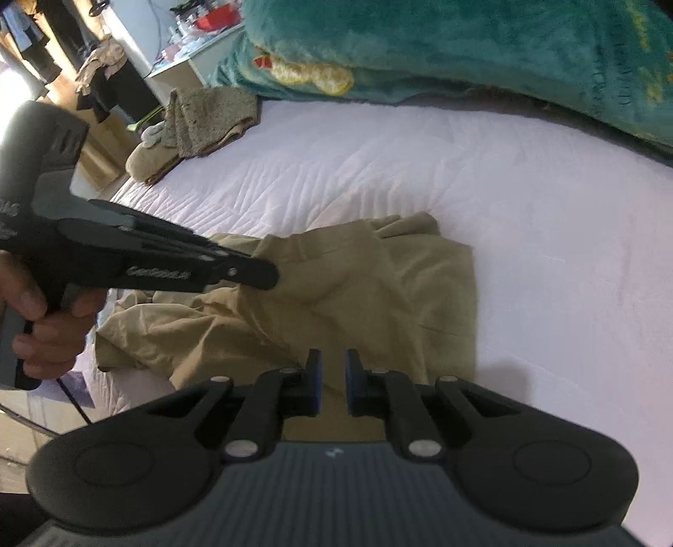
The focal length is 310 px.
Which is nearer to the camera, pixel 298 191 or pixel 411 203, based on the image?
pixel 411 203

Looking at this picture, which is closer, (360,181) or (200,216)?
(360,181)

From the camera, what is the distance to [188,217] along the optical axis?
537mm

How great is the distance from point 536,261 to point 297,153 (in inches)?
16.99

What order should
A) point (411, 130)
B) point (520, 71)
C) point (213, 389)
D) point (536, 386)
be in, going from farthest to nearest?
point (411, 130), point (520, 71), point (536, 386), point (213, 389)

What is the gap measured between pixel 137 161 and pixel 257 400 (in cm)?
80.0

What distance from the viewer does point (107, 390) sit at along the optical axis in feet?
1.336

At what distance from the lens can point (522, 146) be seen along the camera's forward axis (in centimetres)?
38.0

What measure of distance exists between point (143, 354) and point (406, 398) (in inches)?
14.97

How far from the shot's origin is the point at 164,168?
651mm

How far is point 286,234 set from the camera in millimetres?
440

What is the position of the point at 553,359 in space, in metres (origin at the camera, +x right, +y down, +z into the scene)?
(0.215, 0.073, 0.245)

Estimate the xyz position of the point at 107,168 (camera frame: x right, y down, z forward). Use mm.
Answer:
(-1923, -984, 1998)

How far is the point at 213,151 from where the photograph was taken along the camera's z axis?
631mm

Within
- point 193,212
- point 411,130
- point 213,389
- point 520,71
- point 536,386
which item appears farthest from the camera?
point 193,212

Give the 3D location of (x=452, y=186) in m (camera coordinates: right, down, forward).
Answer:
(0.161, -0.134, 0.388)

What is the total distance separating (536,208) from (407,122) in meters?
0.268

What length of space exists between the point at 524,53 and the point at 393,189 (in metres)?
0.287

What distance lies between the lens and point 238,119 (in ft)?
1.992

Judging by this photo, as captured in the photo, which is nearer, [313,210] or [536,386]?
[536,386]

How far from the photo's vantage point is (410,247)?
316mm

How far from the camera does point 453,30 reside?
29.4 centimetres

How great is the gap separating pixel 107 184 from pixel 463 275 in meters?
2.990
